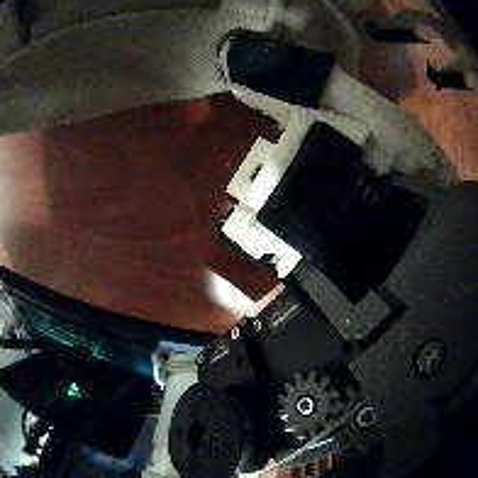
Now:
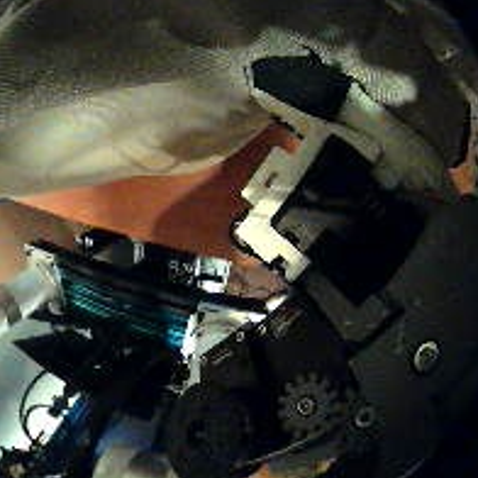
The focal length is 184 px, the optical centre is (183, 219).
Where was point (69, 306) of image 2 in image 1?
[35, 331]
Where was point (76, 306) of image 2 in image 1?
[42, 333]
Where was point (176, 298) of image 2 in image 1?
[133, 333]
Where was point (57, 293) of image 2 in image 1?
[18, 322]
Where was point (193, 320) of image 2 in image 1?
[157, 359]
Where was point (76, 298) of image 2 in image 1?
[37, 325]
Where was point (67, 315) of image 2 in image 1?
[36, 340]
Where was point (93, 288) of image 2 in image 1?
[46, 318]
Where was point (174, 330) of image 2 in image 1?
[140, 362]
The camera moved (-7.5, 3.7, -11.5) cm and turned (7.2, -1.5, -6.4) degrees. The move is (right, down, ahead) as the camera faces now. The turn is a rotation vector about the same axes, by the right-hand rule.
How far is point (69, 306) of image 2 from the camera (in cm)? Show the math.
Same point in image 1: (35, 331)
Lens distortion: too large to triangulate
Depth by eye ≈ 40.8 cm
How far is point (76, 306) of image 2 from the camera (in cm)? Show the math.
Same point in image 1: (42, 333)
Lens distortion: too large to triangulate
Depth by eye ≈ 40.1 cm
